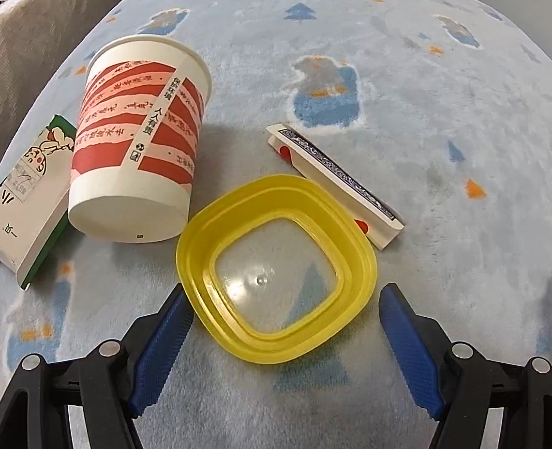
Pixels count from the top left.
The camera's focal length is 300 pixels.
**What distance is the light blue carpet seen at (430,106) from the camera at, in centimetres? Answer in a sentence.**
The light blue carpet seen at (430,106) is at a depth of 18.1 centimetres.

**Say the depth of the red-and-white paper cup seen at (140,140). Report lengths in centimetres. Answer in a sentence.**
The red-and-white paper cup seen at (140,140) is at a depth of 9.8 centimetres.

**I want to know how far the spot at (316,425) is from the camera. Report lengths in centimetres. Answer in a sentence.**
The depth of the spot at (316,425) is 9.9 centimetres.

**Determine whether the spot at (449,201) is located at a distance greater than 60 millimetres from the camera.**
Yes.

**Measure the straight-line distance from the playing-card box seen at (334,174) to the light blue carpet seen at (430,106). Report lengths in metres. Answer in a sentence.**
The straight-line distance between the playing-card box seen at (334,174) and the light blue carpet seen at (430,106) is 0.113 metres.

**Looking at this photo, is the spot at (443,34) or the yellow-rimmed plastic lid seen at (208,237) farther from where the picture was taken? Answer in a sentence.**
Of the pair the spot at (443,34) and the yellow-rimmed plastic lid seen at (208,237), the one farther out is the spot at (443,34).

